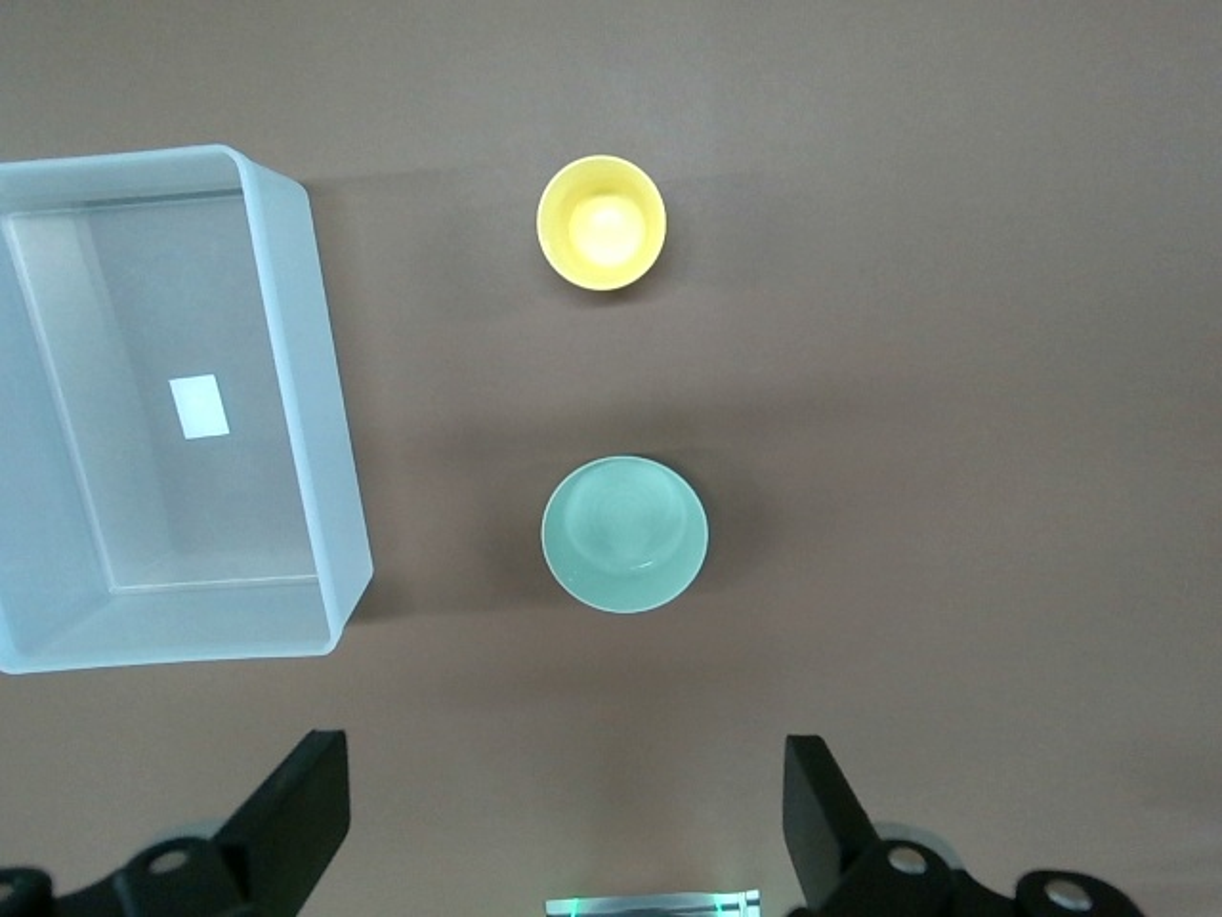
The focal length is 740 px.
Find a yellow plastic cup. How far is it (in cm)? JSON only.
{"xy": [600, 224], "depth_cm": 51.2}
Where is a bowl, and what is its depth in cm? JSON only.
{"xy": [625, 524], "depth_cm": 57.7}
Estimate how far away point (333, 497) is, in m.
0.511
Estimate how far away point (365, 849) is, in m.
0.665
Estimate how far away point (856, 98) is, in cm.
49.1
